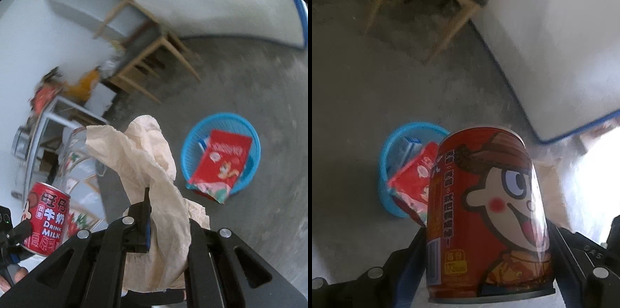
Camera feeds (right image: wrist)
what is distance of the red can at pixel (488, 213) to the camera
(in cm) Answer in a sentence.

Along the camera's viewing axis, the red can at pixel (488, 213) is 8.9 cm out.

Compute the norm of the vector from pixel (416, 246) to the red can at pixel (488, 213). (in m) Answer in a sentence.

The straight-line distance between pixel (416, 246) and the red can at pixel (488, 213) is 0.039 m.

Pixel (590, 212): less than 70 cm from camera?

No

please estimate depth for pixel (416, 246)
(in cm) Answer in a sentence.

Looking through the camera, pixel (416, 246) is about 9.5 cm away.

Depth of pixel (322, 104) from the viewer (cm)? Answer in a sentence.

Pixel (322, 104) lies at roughly 60.4 cm from the camera.

